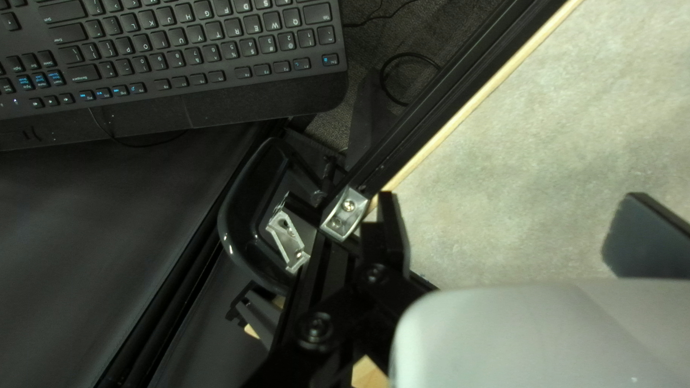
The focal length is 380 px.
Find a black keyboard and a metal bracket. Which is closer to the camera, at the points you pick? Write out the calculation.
Black keyboard: pixel (94, 53), depth ≈ 38.7 cm
Metal bracket: pixel (346, 215), depth ≈ 26.3 cm
Depths: 26.3 < 38.7
Closer: metal bracket
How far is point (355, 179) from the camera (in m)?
0.260
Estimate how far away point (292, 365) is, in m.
0.090
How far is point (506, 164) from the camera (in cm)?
24.0
